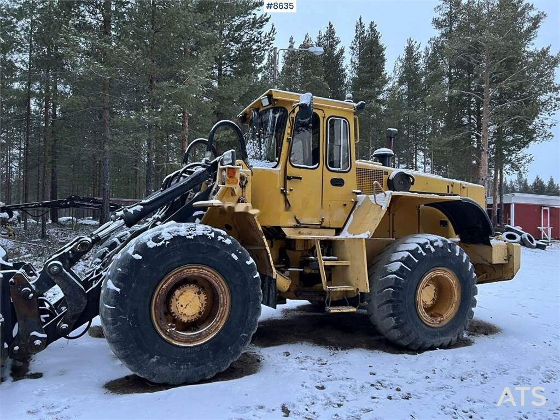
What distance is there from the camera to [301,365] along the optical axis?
431cm

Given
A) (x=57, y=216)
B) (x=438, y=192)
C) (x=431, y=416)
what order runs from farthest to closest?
(x=57, y=216), (x=438, y=192), (x=431, y=416)

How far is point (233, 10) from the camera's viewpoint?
16.1m

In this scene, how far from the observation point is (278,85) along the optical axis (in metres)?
18.3

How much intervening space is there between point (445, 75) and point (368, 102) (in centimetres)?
448

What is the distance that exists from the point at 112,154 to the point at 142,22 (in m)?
7.65

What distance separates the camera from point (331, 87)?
2694cm

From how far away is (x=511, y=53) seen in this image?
19.5 meters

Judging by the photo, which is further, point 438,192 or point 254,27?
point 254,27

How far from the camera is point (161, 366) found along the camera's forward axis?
11.9 feet

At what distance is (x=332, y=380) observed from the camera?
12.8 feet

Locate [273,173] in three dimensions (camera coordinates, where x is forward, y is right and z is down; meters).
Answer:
(5.04, -0.08, -0.45)

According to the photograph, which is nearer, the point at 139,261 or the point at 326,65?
the point at 139,261

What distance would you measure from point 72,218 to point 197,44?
13.4 meters

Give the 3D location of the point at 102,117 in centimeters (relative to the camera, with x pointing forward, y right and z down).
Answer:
(1619, -693, -362)

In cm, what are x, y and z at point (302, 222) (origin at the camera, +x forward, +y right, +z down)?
(521, 29, 16)

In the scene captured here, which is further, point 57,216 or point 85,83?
point 57,216

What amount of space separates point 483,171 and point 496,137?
4514 millimetres

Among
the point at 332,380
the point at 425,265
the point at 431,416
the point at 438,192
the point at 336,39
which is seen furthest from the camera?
the point at 336,39

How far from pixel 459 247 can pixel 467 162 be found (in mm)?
20332

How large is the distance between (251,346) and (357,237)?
1.83m

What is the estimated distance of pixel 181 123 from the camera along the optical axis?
50.4 feet

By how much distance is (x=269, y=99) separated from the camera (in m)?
5.26
